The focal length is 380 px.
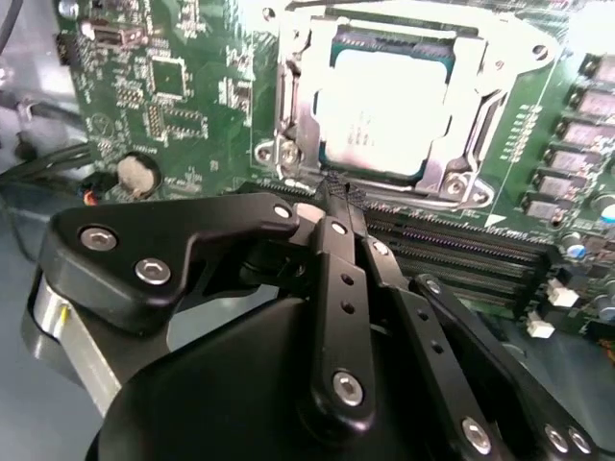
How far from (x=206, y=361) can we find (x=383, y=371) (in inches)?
1.48

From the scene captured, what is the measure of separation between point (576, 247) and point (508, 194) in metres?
0.033

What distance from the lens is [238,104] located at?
16.2cm

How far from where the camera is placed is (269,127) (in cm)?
16.4

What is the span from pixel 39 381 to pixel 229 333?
0.121 meters

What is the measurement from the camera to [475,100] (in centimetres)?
13.3

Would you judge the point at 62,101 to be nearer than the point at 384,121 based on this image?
No

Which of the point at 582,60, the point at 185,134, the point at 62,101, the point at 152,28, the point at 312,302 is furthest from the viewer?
the point at 62,101

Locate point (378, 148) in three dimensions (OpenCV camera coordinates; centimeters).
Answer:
(2.8, -3.1, 14.9)

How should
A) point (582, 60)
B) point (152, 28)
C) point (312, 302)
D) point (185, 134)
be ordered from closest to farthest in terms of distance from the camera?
point (312, 302), point (582, 60), point (152, 28), point (185, 134)

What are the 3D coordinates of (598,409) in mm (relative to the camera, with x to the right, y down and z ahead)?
(118, 73, 153)

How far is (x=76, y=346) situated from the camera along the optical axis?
0.070m

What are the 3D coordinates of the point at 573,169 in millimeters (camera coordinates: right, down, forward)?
(96, -21, 136)

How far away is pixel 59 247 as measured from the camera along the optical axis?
0.220ft

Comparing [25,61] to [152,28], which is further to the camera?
[25,61]

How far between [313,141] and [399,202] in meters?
0.046

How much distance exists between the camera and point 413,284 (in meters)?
0.118

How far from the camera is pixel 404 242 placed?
17.7cm

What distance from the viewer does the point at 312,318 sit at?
3.09 inches

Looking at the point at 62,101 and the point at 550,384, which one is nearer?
the point at 550,384

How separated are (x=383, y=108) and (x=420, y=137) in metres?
0.018

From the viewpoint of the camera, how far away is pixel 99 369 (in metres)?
0.065

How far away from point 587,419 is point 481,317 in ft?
0.181
